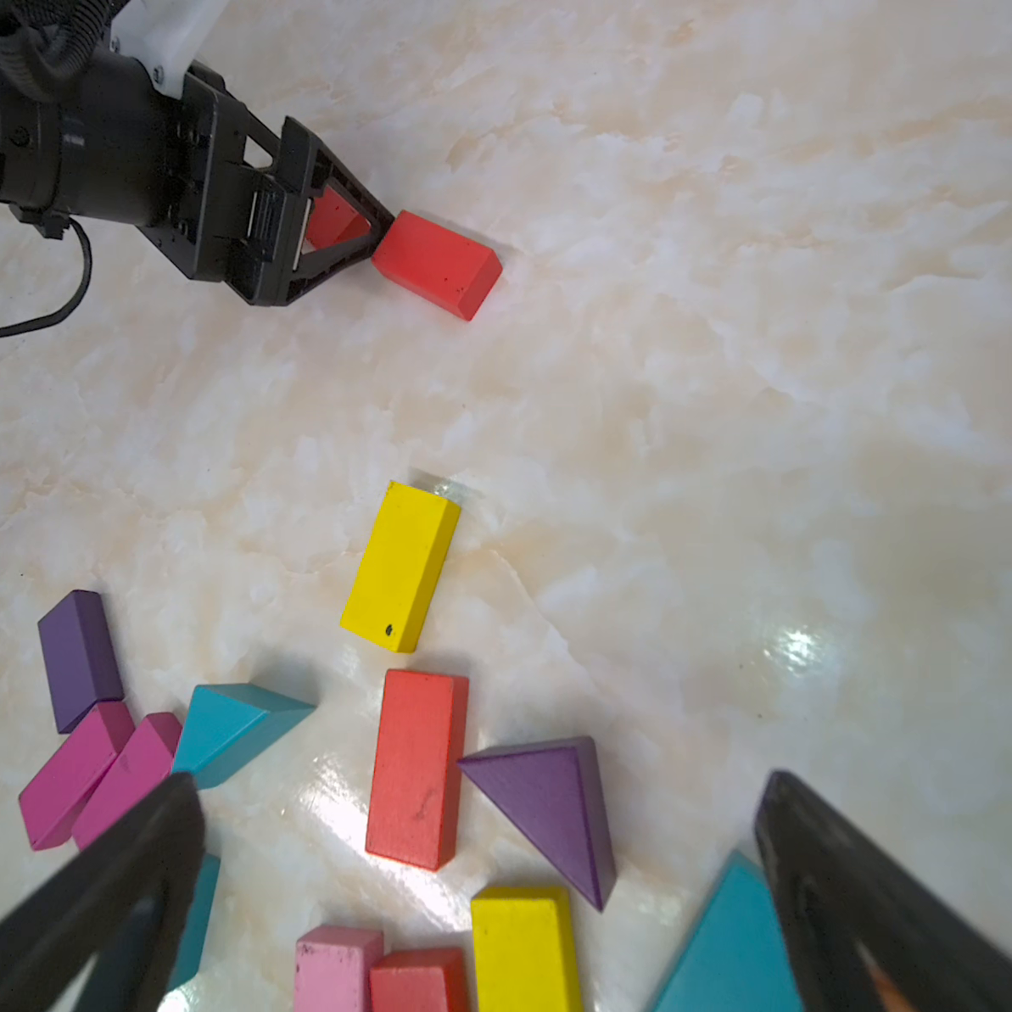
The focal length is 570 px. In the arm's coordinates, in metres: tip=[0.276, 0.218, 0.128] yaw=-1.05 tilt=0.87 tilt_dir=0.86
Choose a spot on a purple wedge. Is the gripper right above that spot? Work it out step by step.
Purple wedge: pixel (550, 811)
Spot straight below the gripper: (589, 763)
Gap right in the picture: about -0.011 m
Gap up in the picture: about -0.012 m
Picture right, in the arm's axes = (cos(yaw), sin(yaw)) = (cos(-1.05), sin(-1.05)) = (0.498, -0.867)
Picture up, in the arm's axes = (-sin(yaw), cos(yaw)) = (0.867, 0.498)
Move = gap right * picture right + gap up * picture up = -0.011 * (0.498, -0.867) + (-0.012) * (0.867, 0.498) = (-0.016, 0.004) m
New position = tip + move = (0.276, 0.218) + (-0.016, 0.004) = (0.260, 0.222) m
Length of the move = sqrt((-0.016)^2 + 0.004^2) = 0.016 m
Lined up (within 0.02 m)? 0.016 < 0.02, so yes
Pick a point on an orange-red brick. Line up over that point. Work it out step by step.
Orange-red brick: pixel (416, 766)
Spot straight below the gripper: (589, 763)
Gap right in the picture: about -0.063 m
Gap up in the picture: about -0.004 m
Picture right, in the arm's axes = (cos(yaw), sin(yaw)) = (cos(-1.05), sin(-1.05)) = (0.498, -0.867)
Picture up, in the arm's axes = (-sin(yaw), cos(yaw)) = (0.867, 0.498)
Move = gap right * picture right + gap up * picture up = -0.063 * (0.498, -0.867) + (-0.004) * (0.867, 0.498) = (-0.035, 0.053) m
New position = tip + move = (0.276, 0.218) + (-0.035, 0.053) = (0.241, 0.271) m
Length of the move = sqrt((-0.035)^2 + 0.053^2) = 0.064 m
Lined up before the move (within 0.02 m)? 0.064 >= 0.02, so no
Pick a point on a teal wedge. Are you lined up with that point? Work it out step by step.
Teal wedge: pixel (233, 726)
Spot straight below the gripper: (589, 763)
Gap right in the picture: about -0.140 m
Gap up in the picture: about 0.008 m
Picture right, in the arm's axes = (cos(yaw), sin(yaw)) = (cos(-1.05), sin(-1.05)) = (0.498, -0.867)
Picture up, in the arm's axes = (-sin(yaw), cos(yaw)) = (0.867, 0.498)
Move = gap right * picture right + gap up * picture up = -0.140 * (0.498, -0.867) + 0.008 * (0.867, 0.498) = (-0.063, 0.125) m
New position = tip + move = (0.276, 0.218) + (-0.063, 0.125) = (0.213, 0.343) m
Length of the move = sqrt((-0.063)^2 + 0.125^2) = 0.140 m
Lined up (within 0.02 m)? 0.140 >= 0.02, so no
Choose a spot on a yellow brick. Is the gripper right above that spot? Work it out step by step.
Yellow brick: pixel (399, 568)
Spot straight below the gripper: (589, 763)
Gap right in the picture: about -0.074 m
Gap up in the picture: about 0.064 m
Picture right, in the arm's axes = (cos(yaw), sin(yaw)) = (cos(-1.05), sin(-1.05)) = (0.498, -0.867)
Picture up, in the arm's axes = (-sin(yaw), cos(yaw)) = (0.867, 0.498)
Move = gap right * picture right + gap up * picture up = -0.074 * (0.498, -0.867) + 0.064 * (0.867, 0.498) = (0.019, 0.096) m
New position = tip + move = (0.276, 0.218) + (0.019, 0.096) = (0.295, 0.314) m
Length of the move = sqrt(0.019^2 + 0.096^2) = 0.098 m
Lined up (within 0.02 m)? 0.098 >= 0.02, so no
